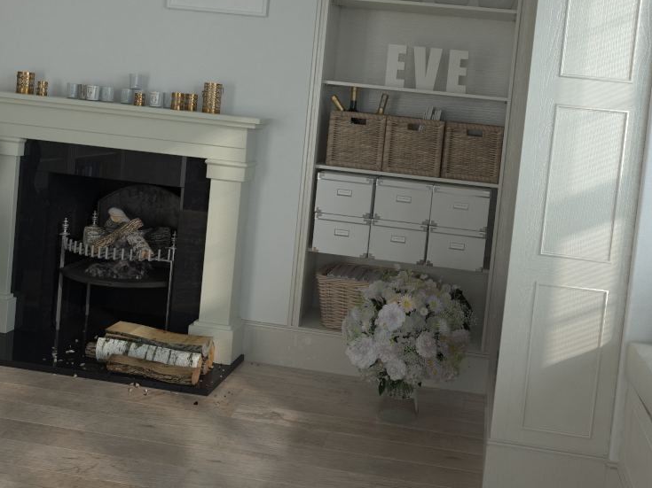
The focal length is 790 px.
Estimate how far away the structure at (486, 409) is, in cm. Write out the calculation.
Opposite edges: (486, 395), (486, 428)
Actual size ≈ 13.7 cm
Size in the image = 428 − 395 = 33 px
Depth = focal length × actual size / size in the image = 790 × 13.7 / 33 = 328.0 cm
